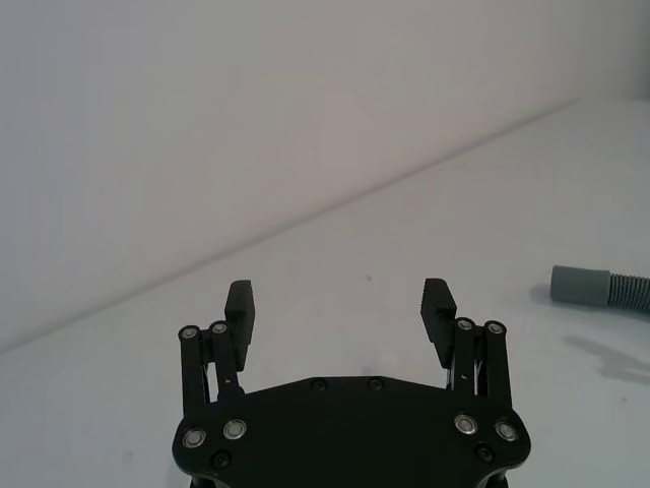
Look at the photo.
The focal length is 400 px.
Q: does the surface at (99, 102) exceed 0.7 m in distance from the camera
True or false?
A: false
Q: What distance separates the surface at (624, 470) from the camera?
A: I'd say 0.24 m.
Q: What's the depth of the surface at (639, 313) in this frame?
A: It's roughly 0.34 m from the lens.
Q: Between the surface at (106, 258) and the surface at (49, 400), what's closest to the camera?
A: The nearer one is the surface at (49, 400).
Q: Depth to the surface at (335, 289), please.
A: It's about 0.43 m away.
Q: Given 0.3 m, is the surface at (303, 70) nearer the camera than that? True or false?
A: false
Q: I need the actual distance from the surface at (106, 258) to the surface at (49, 400), not the on-screen one.
A: The distance is about 0.14 m.
